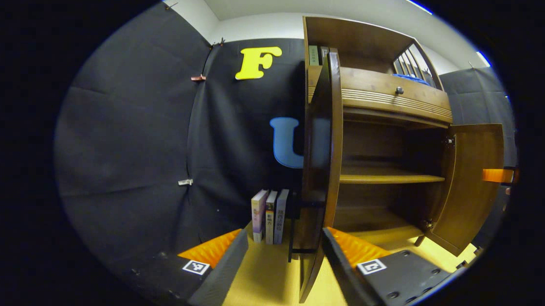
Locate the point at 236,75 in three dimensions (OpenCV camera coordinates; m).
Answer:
(-0.242, -0.575, 0.885)

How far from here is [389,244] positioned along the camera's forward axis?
1.189 feet

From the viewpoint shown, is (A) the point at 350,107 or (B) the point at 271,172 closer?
(A) the point at 350,107

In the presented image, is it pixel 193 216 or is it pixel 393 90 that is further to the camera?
pixel 193 216

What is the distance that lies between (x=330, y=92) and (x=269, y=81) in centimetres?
84.8

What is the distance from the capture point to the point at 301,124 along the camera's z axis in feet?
2.805

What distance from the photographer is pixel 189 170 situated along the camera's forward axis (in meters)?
0.865

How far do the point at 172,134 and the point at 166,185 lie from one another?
309 millimetres

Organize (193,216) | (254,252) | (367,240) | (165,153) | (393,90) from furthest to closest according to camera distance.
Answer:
(193,216), (165,153), (254,252), (367,240), (393,90)

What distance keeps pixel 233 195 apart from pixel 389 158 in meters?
0.957

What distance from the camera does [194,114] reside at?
2.819 feet

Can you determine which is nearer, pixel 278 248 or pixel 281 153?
pixel 278 248

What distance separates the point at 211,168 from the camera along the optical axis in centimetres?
92.5

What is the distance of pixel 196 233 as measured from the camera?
85.2 centimetres

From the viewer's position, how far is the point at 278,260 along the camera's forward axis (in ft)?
1.563

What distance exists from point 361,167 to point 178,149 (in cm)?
94.7

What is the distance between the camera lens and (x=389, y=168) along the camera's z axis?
0.569m

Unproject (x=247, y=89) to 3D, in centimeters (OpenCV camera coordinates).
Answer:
(-15.7, -44.9, 88.3)

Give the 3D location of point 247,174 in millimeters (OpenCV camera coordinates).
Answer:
(-149, 146, 917)

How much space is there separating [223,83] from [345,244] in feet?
3.527

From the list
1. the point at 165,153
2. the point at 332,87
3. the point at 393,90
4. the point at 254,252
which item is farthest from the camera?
the point at 165,153

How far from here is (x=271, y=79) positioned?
0.863 m

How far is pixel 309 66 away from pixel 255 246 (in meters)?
0.818
